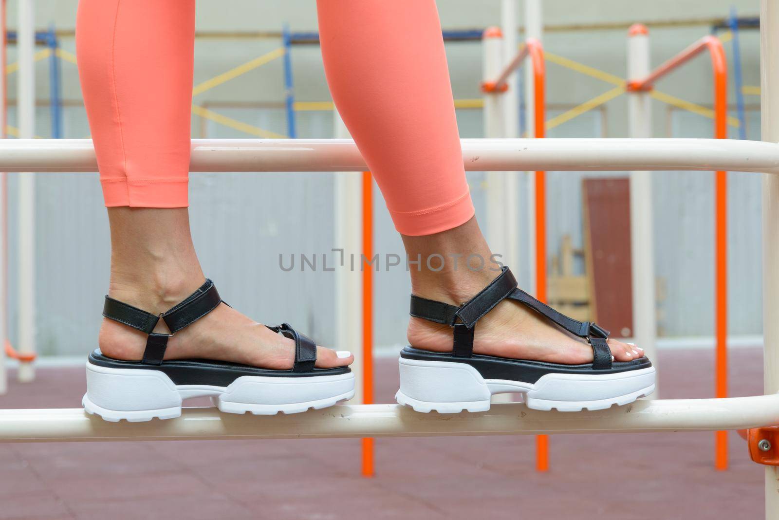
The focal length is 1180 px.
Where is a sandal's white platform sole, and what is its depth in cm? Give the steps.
Pixel: (229, 398)
Opposite edges: (84, 395), (353, 393)
Size in pixels = √((353 - 84)² + (395 - 393)²) = 269 px
Physical size ≈ 25.9 cm
Distance = focal length · physical size / size in pixels = 1180 · 25.9 / 269 = 113.6 cm
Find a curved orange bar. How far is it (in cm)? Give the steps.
Pixel: (720, 216)
Opposite edges: (702, 39), (727, 465)
Size in pixels = √((727 - 702)² + (465 - 39)²) = 427 px
Physical size ≈ 84.3 cm
Distance = focal length · physical size / size in pixels = 1180 · 84.3 / 427 = 233.0 cm
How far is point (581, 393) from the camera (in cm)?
116.0
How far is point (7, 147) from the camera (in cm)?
114.4
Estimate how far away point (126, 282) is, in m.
1.14
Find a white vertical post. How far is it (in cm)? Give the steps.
Pixel: (642, 204)
Opposite edges: (637, 23), (652, 397)
Size in pixels = √((652 - 637)² + (397 - 23)²) = 374 px
Physical size ≈ 87.9 cm
Distance = focal length · physical size / size in pixels = 1180 · 87.9 / 374 = 277.3 cm
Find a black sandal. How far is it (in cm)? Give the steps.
Pixel: (203, 375)
Opposite edges: (86, 366), (353, 382)
Size in pixels = √((353 - 86)² + (382 - 366)²) = 267 px
Physical size ≈ 25.8 cm
Distance = focal length · physical size / size in pixels = 1180 · 25.8 / 267 = 114.0 cm
